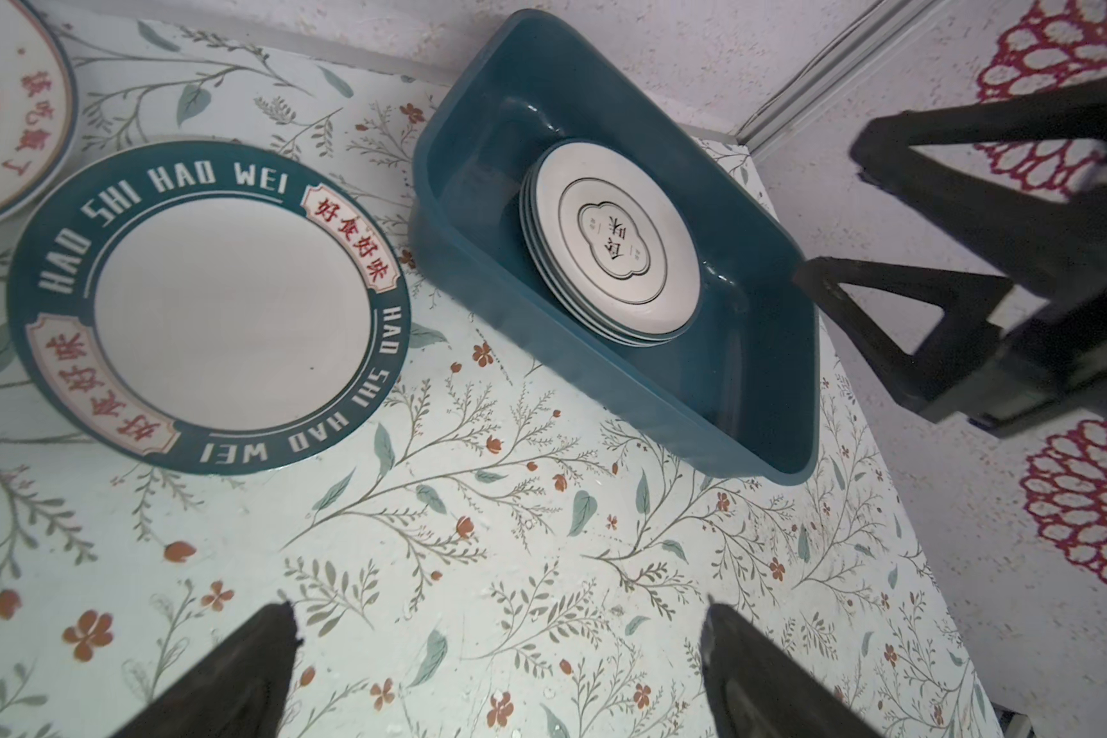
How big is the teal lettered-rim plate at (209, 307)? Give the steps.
Physical size ≈ 17.7 cm
Opposite edges: (198, 472), (216, 141)
Size in pixels = √((216 − 198)² + (472 − 141)²) = 331 px
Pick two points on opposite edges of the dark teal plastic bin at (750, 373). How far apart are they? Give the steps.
Physical size ≈ 35.2 cm
Opposite edges: (439, 106), (819, 400)
Size in pixels = √((819 − 439)² + (400 − 106)²) = 480 px
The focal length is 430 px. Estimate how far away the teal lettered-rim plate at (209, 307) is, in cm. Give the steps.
Distance = focal length × physical size / size in pixels = 430 × 17.7 / 331 = 23.0 cm
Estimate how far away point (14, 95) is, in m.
0.221
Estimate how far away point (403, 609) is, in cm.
23.5
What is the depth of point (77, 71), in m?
0.244
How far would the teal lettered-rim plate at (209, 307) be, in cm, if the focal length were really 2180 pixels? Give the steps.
Distance = focal length × physical size / size in pixels = 2180 × 17.7 / 331 = 116.6 cm
